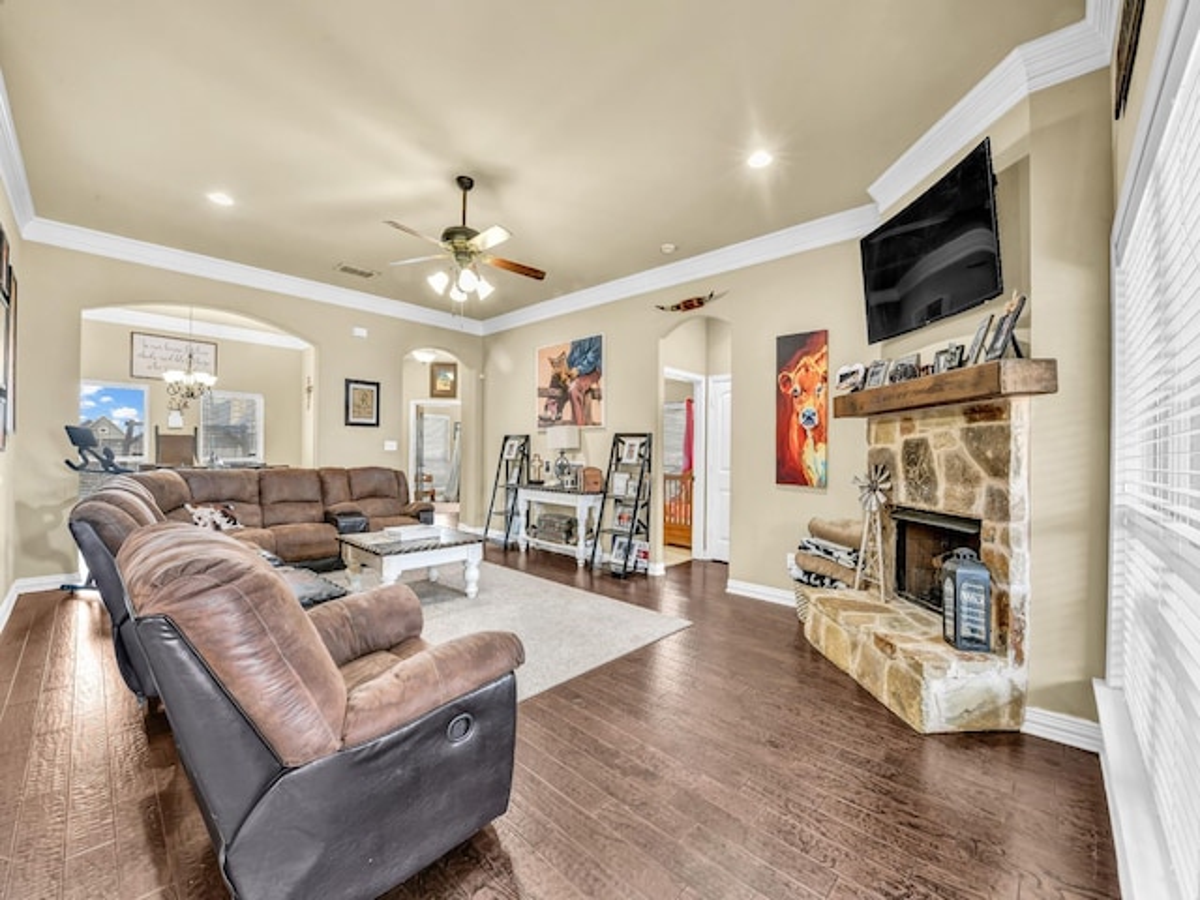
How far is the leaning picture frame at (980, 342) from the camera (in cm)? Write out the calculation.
Edges: (989, 314), (968, 365)
True span ≈ 25.9 cm
Span in pixels = √((989 - 968)² + (365 - 314)²) = 55 px
Focal length ≈ 520 px
Depth = focal length × true span / span in pixels = 520 × 25.9 / 55 = 244.9 cm
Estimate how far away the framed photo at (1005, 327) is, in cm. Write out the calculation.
Edges: (1018, 293), (1015, 357)
True span ≈ 27.6 cm
Span in pixels = √((1018 - 1015)² + (357 - 293)²) = 64 px
Depth = focal length × true span / span in pixels = 520 × 27.6 / 64 = 224.2 cm
